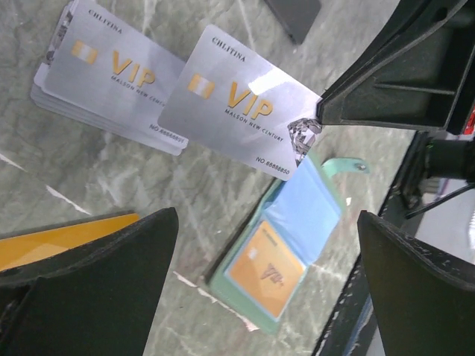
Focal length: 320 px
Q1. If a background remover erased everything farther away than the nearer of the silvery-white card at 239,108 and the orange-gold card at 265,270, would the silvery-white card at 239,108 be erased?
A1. No.

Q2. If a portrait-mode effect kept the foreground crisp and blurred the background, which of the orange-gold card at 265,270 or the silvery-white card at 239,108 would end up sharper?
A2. The silvery-white card.

